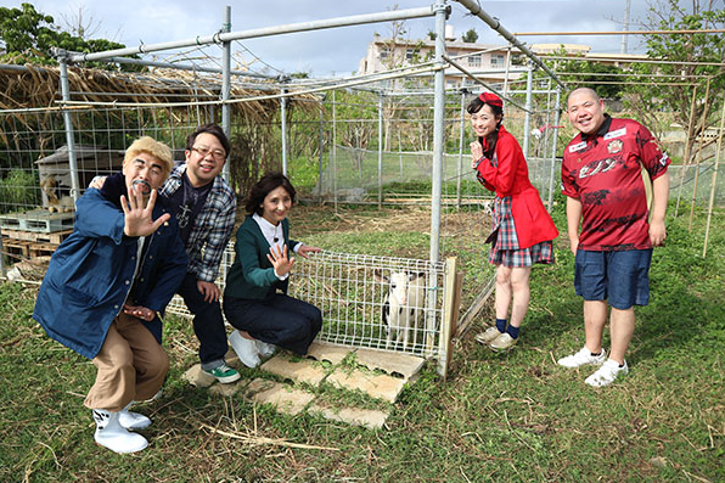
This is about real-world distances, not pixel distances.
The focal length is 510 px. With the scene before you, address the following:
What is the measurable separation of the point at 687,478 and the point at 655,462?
15 centimetres

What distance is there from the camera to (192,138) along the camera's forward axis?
3101mm

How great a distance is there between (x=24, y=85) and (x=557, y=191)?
31.1ft

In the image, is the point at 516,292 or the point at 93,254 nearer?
the point at 93,254

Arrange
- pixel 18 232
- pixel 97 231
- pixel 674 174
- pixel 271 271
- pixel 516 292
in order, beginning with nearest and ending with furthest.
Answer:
1. pixel 97 231
2. pixel 271 271
3. pixel 516 292
4. pixel 18 232
5. pixel 674 174

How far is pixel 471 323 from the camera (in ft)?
13.7

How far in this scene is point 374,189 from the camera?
38.2 feet

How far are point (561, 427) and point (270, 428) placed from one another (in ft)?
5.44

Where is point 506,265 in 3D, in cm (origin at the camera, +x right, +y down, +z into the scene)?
(107, 18, 379)

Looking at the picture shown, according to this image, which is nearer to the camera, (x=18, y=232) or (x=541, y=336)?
(x=541, y=336)

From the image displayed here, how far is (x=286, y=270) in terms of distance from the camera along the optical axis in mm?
3009

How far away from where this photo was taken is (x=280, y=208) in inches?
130

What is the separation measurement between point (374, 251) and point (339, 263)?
10.3 ft

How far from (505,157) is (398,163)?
323 inches

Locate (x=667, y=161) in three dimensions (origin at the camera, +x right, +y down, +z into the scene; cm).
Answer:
(188, -50, 316)

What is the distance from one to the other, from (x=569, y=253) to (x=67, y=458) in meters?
5.71

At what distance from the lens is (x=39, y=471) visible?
254cm

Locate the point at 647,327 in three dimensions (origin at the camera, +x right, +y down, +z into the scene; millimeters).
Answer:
(2346, 710, 4217)

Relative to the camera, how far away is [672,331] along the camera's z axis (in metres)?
4.12

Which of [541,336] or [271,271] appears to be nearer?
[271,271]

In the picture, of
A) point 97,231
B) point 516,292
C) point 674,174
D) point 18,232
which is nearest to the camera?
point 97,231

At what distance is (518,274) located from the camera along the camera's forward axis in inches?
147

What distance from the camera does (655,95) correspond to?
35.1 ft
